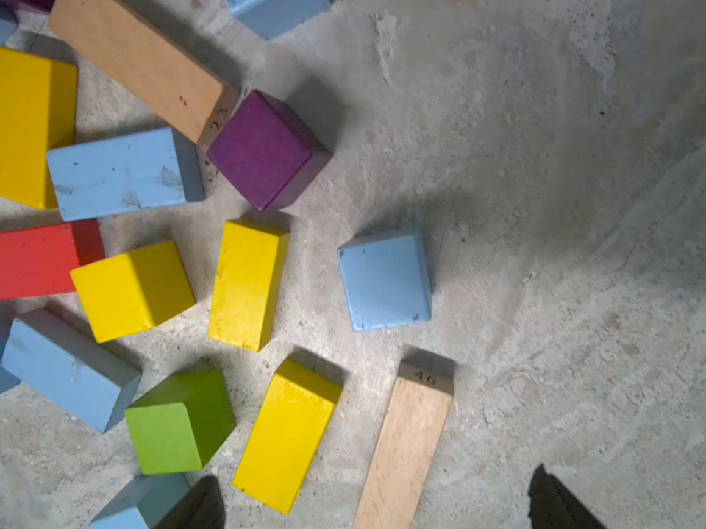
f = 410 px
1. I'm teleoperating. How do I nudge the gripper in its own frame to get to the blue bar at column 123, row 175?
10.4 centimetres to the left / 4.2 centimetres up / 10.6 centimetres forward
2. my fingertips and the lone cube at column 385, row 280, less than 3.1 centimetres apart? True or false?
false
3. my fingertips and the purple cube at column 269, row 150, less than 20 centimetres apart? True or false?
true
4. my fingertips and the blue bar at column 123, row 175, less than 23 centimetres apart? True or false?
true
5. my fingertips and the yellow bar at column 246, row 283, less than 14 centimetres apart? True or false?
true
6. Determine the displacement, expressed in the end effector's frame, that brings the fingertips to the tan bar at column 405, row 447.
1.5 centimetres to the right / 5.7 centimetres down / 6.3 centimetres forward
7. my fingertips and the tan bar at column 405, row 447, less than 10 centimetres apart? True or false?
true
